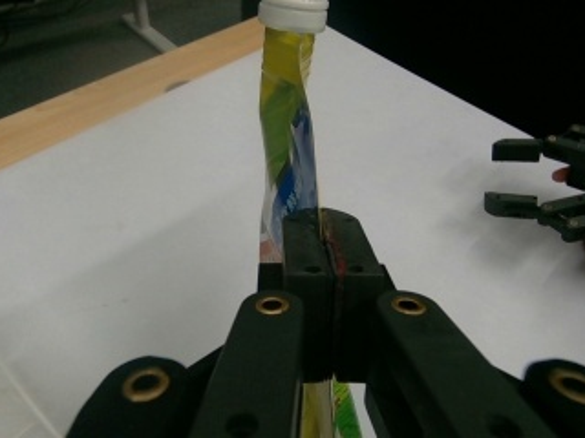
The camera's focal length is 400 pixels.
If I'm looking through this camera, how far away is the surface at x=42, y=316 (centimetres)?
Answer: 27 cm.
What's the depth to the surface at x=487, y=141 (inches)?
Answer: Maybe 18 in.
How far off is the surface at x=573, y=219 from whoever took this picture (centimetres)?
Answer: Roughly 31 cm from the viewpoint.
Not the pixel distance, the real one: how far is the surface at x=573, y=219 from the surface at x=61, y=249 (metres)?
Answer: Somewhere around 0.40 m.
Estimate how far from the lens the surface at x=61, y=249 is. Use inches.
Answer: Its depth is about 12 in.
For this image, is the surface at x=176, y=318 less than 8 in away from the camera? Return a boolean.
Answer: False
